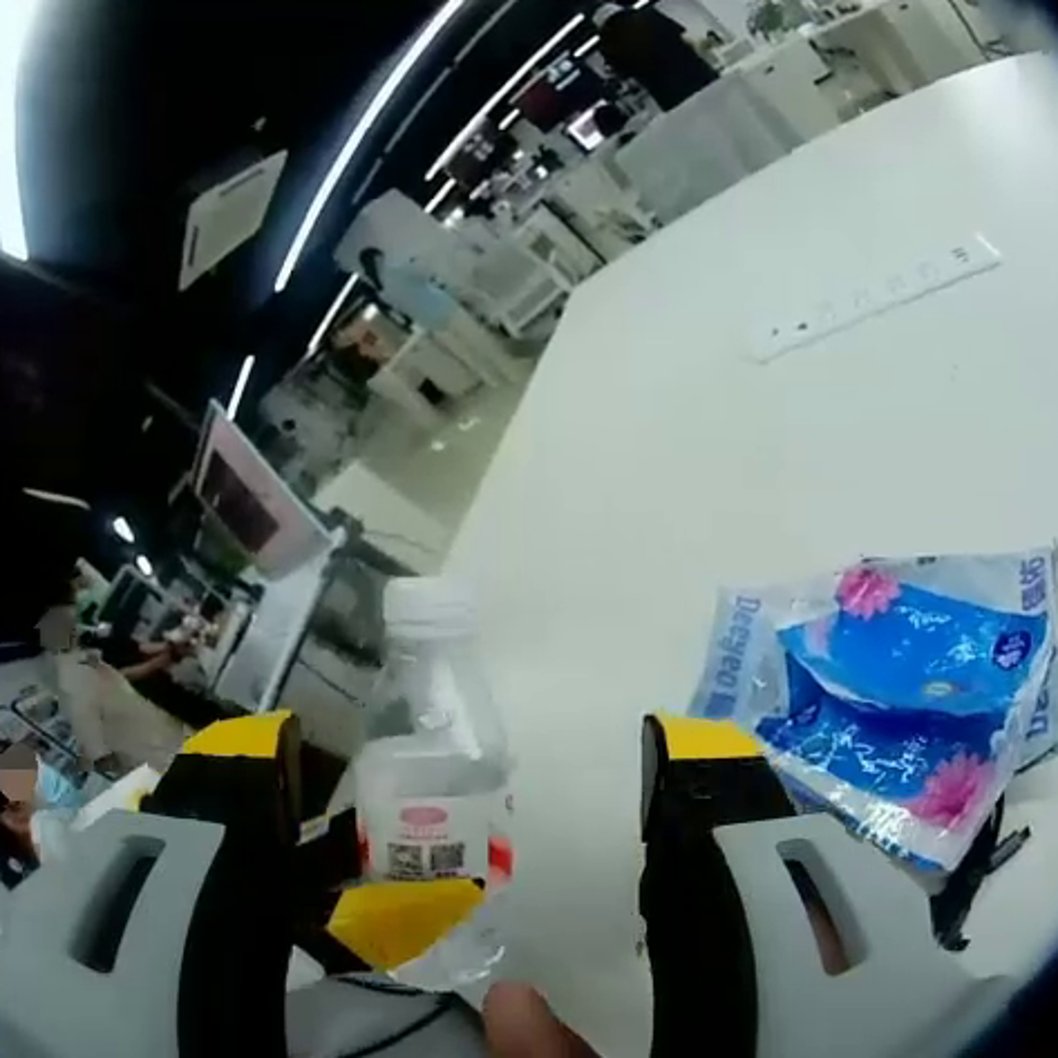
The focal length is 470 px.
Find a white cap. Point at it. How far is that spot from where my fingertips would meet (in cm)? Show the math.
Where the fingertips would meet: at (500, 700), depth ≈ 12.8 cm
White cap: at (426, 609), depth ≈ 14.3 cm
Forward = object depth − fingertip depth = 14.3 − 12.8 = 1.5 cm
Right of the fingertips ≈ -2.2 cm
Down from the fingertips ≈ -2.4 cm
Distance = √(forward² + right² + down²) = √(1.5² + (-2.2)² + (-2.4)²) = 3.6 cm
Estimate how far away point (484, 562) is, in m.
0.576
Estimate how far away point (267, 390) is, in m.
4.622
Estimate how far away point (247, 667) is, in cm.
62.3
